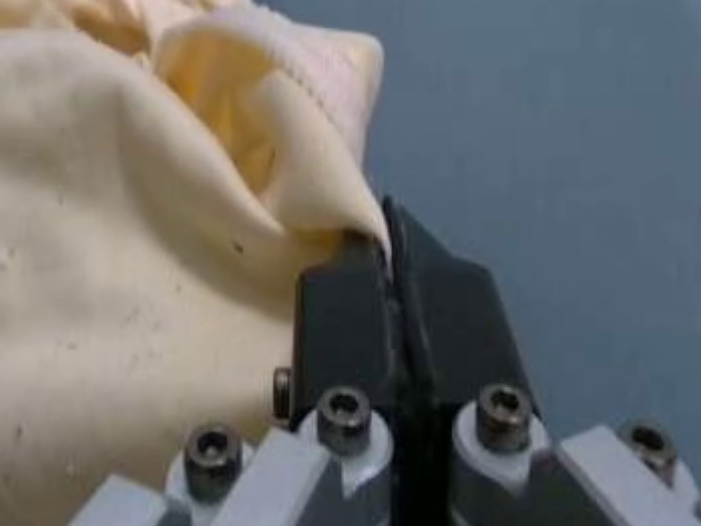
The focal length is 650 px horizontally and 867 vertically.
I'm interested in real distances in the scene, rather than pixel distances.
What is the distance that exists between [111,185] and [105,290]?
20mm

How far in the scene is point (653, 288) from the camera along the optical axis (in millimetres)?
515

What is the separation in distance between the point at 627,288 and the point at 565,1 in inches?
7.25

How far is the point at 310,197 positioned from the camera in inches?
5.70

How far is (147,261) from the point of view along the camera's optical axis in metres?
0.16

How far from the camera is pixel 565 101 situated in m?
0.55

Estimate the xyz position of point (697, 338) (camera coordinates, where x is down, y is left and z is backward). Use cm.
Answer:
(4.2, -26.0, -49.9)

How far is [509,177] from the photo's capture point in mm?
578

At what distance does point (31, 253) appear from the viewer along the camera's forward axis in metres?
0.16

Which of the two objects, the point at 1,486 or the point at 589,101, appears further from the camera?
the point at 589,101

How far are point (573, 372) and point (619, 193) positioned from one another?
0.378 ft

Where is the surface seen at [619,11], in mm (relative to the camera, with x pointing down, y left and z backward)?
(-150, -213, -526)

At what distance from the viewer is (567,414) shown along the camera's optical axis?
0.55 metres

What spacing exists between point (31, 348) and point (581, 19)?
50.0 cm

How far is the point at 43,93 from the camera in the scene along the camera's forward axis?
16.3 cm

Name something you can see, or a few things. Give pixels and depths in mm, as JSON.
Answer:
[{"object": "cream garment", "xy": [21, 235], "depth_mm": 159}]

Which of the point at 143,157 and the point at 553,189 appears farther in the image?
the point at 553,189

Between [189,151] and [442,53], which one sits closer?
[189,151]
